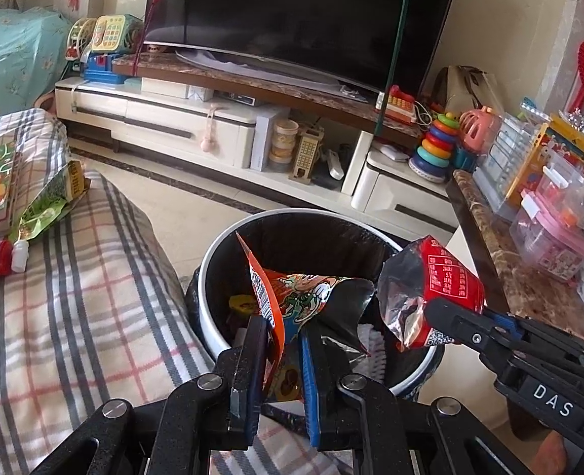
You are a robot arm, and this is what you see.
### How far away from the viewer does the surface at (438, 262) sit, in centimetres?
16.6 cm

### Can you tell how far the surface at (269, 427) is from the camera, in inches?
6.7 in

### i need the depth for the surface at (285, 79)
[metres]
1.040 m

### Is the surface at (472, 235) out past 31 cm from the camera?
yes

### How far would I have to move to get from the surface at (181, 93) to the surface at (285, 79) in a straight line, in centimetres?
41.5 cm

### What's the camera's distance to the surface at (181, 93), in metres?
1.092 m

